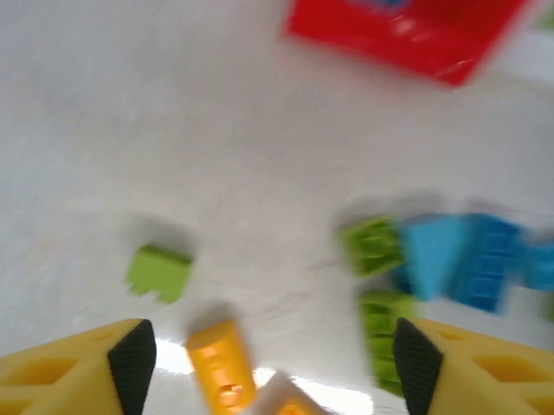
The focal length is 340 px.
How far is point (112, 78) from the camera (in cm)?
20.9
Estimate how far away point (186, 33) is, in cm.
21.6
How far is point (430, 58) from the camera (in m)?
0.202
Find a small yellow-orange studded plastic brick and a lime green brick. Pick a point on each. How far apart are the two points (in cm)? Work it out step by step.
Small yellow-orange studded plastic brick: pixel (221, 363), depth ~ 19.1 cm
Lime green brick: pixel (158, 272), depth ~ 18.4 cm
Difference in the image plane ~ 6.2 cm
Depth difference = 19.1 - 18.4 = 0.7 cm
Total distance = sqrt(difference in the image plane**2 + depth difference**2) = sqrt(6.2**2 + 0.7**2) = 6.2 cm
